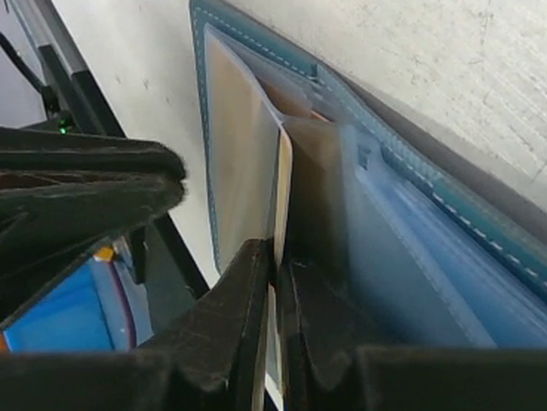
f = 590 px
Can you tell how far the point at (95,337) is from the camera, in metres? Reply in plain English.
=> The point at (95,337) appears at a camera distance of 0.744 metres.
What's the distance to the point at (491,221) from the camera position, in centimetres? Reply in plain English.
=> The distance from the camera to the point at (491,221) is 8.8 centimetres.
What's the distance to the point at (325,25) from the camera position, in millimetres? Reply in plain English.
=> Measured from the camera, the point at (325,25) is 114 millimetres away.
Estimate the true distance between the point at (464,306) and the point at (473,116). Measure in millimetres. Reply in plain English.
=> The point at (464,306) and the point at (473,116) are 31 millimetres apart.
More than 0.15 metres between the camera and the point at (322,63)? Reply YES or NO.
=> NO
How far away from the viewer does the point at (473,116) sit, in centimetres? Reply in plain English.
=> The point at (473,116) is at a depth of 8.7 centimetres.
